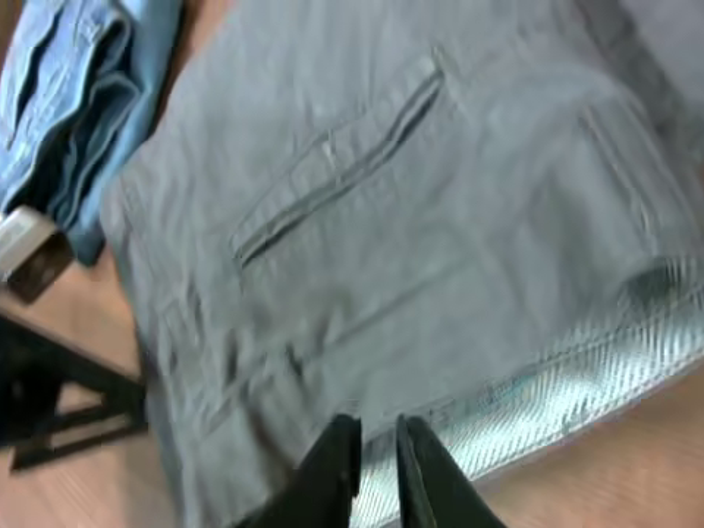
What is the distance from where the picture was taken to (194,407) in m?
0.276

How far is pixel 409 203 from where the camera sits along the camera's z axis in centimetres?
21.3

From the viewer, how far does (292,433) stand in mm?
226

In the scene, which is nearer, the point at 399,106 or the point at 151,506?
the point at 399,106

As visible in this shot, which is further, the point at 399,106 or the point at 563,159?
the point at 399,106

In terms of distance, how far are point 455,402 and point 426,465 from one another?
0.112 meters

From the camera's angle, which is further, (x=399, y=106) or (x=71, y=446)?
(x=71, y=446)

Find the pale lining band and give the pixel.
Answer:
(618, 352)

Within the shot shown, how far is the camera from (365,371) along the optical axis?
0.206 metres

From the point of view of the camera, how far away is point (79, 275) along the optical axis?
0.397 metres

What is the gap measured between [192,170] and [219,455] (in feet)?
0.568

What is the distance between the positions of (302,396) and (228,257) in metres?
0.101

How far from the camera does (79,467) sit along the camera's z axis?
1.133 feet

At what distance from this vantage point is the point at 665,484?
0.143m

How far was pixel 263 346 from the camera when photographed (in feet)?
0.826

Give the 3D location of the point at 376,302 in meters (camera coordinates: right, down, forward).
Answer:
(0.011, 0.017, 0.213)

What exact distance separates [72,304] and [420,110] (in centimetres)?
33.0

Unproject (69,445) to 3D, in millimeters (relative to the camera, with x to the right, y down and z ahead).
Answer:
(-159, 103, 276)
